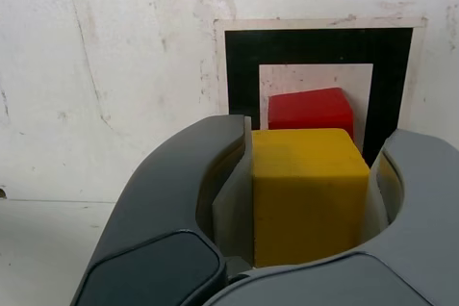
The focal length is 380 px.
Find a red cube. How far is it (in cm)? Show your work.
Position in the image: (319, 108)
Opposite edges: (269, 109), (352, 113)
Span in the image = sqrt((352 - 269)^2 + (113 - 109)^2) = 83 px
Actual span: about 4.0 cm
Depth = focal length * actual span / span in the image = 380 * 4.0 / 83 = 18.3 cm
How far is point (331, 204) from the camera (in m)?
0.115
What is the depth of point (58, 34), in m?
0.203
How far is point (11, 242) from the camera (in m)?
0.282
